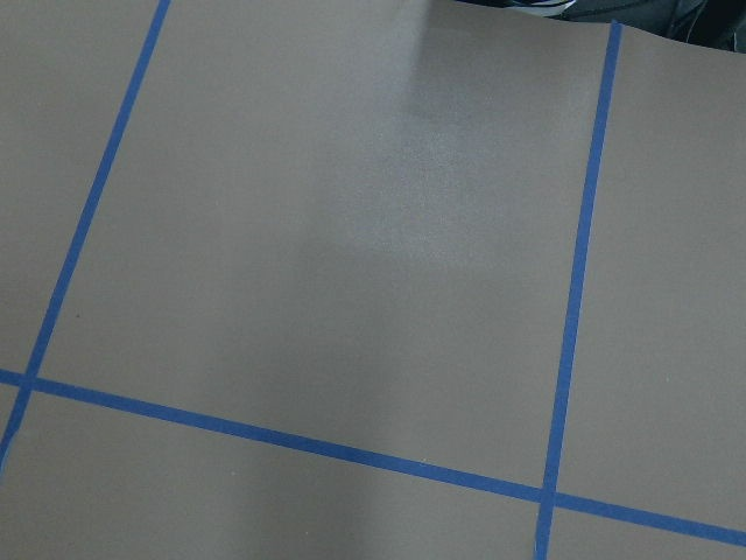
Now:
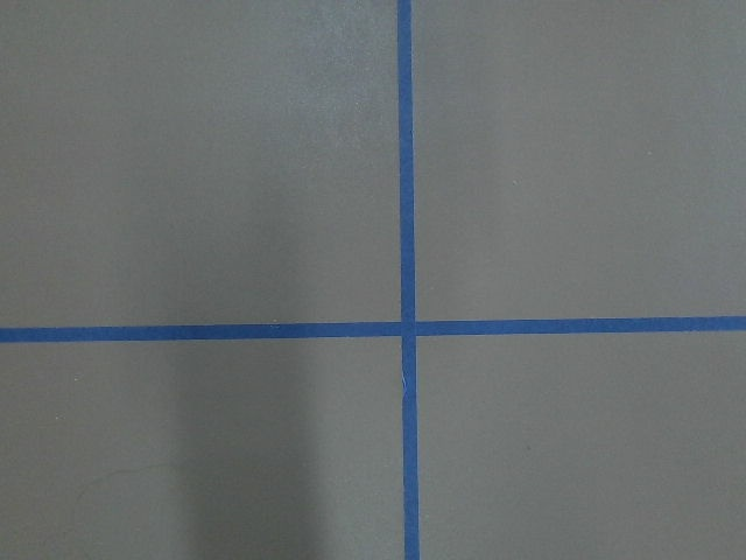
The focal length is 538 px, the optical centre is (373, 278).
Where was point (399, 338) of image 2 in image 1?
[537, 505]
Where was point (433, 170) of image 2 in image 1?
[593, 352]
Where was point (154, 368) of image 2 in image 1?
[306, 478]
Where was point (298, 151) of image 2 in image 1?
[475, 308]
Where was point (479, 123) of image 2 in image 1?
[642, 318]
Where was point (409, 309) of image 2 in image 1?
[551, 479]
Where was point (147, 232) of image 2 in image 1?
[327, 351]
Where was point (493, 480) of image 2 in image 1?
out of view
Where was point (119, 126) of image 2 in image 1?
[324, 253]
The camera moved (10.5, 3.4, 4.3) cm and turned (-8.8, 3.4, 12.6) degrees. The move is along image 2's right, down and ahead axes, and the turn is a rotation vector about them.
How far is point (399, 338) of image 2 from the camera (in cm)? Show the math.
In image 1: (537, 505)
Lens distortion: small
With the camera's turn undone = (537, 505) rotated by (8.8, -3.4, -12.6) degrees = (530, 376)
Parallax in x = 530 - 399 = 131 px
Pixels from centre = 530 - 373 = 157 px
Depth = (focal length · move right - pixels from centre · move ahead) / parallax = (538 · 10.5 - 157 · 4.3) / 131 = (5649 - 675.1) / 131 = 4973.9 / 131 = 38.0 cm
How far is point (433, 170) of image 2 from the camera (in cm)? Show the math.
In image 1: (593, 352)
Lens distortion: small
With the camera's turn undone = (593, 352) rotated by (8.8, -3.4, -12.6) degrees = (558, 224)
Parallax in x = 558 - 433 = 125 px
Pixels from centre = 558 - 373 = 185 px
Depth = (focal length · move right - pixels from centre · move ahead) / parallax = (538 · 10.5 - 185 · 4.3) / 125 = (5649 - 795.5) / 125 = 4853.5 / 125 = 38.8 cm
